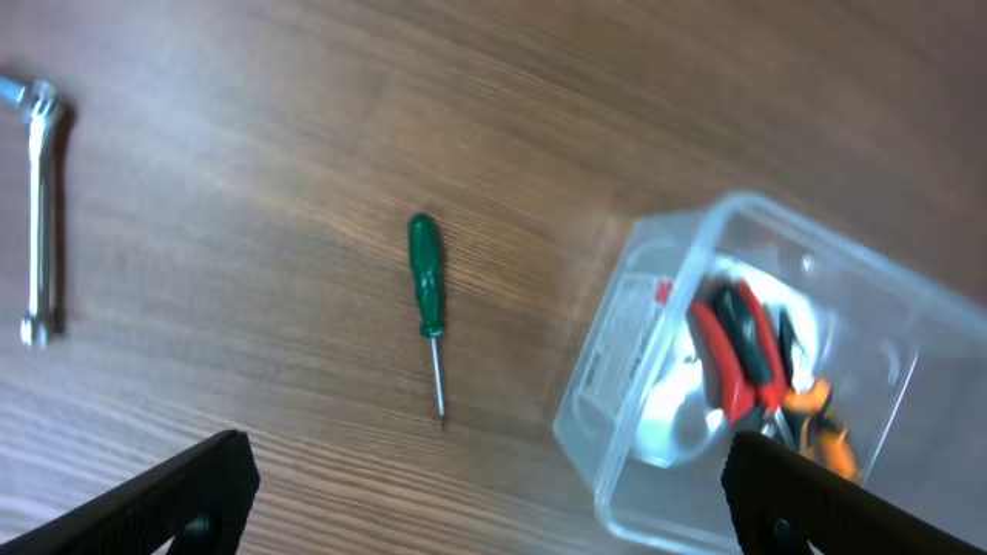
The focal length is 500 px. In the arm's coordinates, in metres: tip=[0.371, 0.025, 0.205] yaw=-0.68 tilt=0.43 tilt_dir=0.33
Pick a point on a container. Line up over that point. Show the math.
Container: pixel (892, 333)
Spot straight below the gripper: (409, 298)
Offset right in the picture ≈ 0.388 m
Offset up in the picture ≈ -0.036 m
Picture right, in the arm's axes = (cos(yaw), sin(yaw)) = (cos(-0.68), sin(-0.68)) = (0.778, -0.629)
Picture up, in the arm's axes = (-sin(yaw), cos(yaw)) = (0.629, 0.778)
Move = offset right · picture right + offset up · picture up = 0.388 · (0.778, -0.629) + (-0.036) · (0.629, 0.778) = (0.279, -0.272) m
New position = tip + move = (0.371, 0.025) + (0.279, -0.272) = (0.650, -0.247) m
Length of the move = √(0.279² + (-0.272)²) = 0.390 m
Lined up before moving (within 0.02 m)? 0.390 ≥ 0.02, so no
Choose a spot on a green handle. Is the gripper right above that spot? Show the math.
Green handle: pixel (423, 232)
Spot straight below the gripper: (409, 298)
Offset right in the picture ≈ 0.006 m
Offset up in the picture ≈ 0.041 m
Picture right, in the arm's axes = (cos(yaw), sin(yaw)) = (cos(-0.68), sin(-0.68)) = (0.778, -0.629)
Picture up, in the arm's axes = (-sin(yaw), cos(yaw)) = (0.629, 0.778)
Move = offset right · picture right + offset up · picture up = 0.006 · (0.778, -0.629) + 0.041 · (0.629, 0.778) = (0.030, 0.028) m
New position = tip + move = (0.371, 0.025) + (0.030, 0.028) = (0.401, 0.053) m
Length of the move = √(0.030² + 0.028²) = 0.041 m
Lined up (within 0.02 m)? 0.041 ≥ 0.02, so no
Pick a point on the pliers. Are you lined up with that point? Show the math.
Pliers: pixel (793, 415)
Spot straight below the gripper: (409, 298)
Offset right in the picture ≈ 0.275 m
Offset up in the picture ≈ -0.089 m
Picture right, in the arm's axes = (cos(yaw), sin(yaw)) = (cos(-0.68), sin(-0.68)) = (0.778, -0.629)
Picture up, in the arm's axes = (-sin(yaw), cos(yaw)) = (0.629, 0.778)
Move = offset right · picture right + offset up · picture up = 0.275 · (0.778, -0.629) + (-0.089) · (0.629, 0.778) = (0.158, -0.242) m
New position = tip + move = (0.371, 0.025) + (0.158, -0.242) = (0.529, -0.217) m
Length of the move = √(0.158² + (-0.242)²) = 0.289 m
Lined up (within 0.02 m)? 0.289 ≥ 0.02, so no
